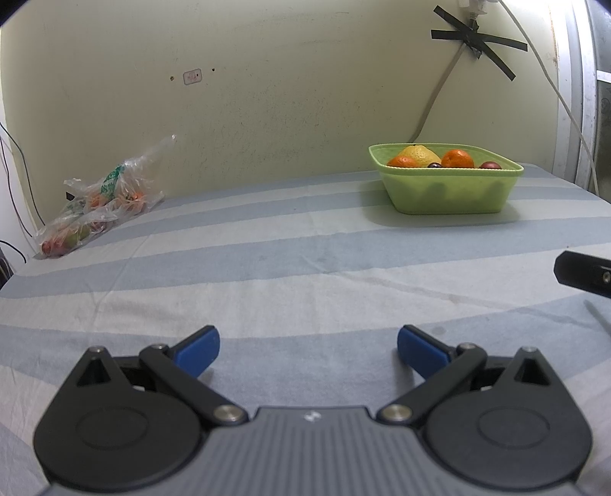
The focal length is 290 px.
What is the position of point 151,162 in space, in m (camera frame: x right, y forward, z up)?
(-0.296, 0.441, 0.186)

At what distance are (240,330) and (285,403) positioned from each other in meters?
0.06

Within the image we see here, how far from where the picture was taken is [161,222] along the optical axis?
0.38m

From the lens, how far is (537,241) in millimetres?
210

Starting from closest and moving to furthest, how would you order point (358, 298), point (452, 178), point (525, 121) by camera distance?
point (358, 298), point (452, 178), point (525, 121)

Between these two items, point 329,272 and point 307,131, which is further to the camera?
point 307,131

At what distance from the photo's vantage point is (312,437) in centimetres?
5.0

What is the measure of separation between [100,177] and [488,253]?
2.134 ft

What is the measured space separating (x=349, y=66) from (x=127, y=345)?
18.67 inches

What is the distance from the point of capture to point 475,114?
0.41m

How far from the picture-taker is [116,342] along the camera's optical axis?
0.17m

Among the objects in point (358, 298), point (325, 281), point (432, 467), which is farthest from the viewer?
point (325, 281)

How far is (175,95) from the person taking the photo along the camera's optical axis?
0.39 meters

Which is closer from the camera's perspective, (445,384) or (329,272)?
(445,384)

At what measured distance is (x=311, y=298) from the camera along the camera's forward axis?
195mm

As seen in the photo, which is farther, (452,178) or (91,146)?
(91,146)

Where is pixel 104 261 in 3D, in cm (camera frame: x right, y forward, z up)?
(-26.7, 29.5, 0.1)

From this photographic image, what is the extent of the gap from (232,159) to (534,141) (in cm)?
62.1

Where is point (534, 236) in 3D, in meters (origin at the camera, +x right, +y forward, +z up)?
(0.220, 0.217, 0.026)

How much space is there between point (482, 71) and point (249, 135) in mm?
447

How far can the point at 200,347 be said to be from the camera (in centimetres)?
11.5

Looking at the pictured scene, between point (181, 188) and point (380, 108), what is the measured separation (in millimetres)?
384

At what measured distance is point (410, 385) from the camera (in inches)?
5.04
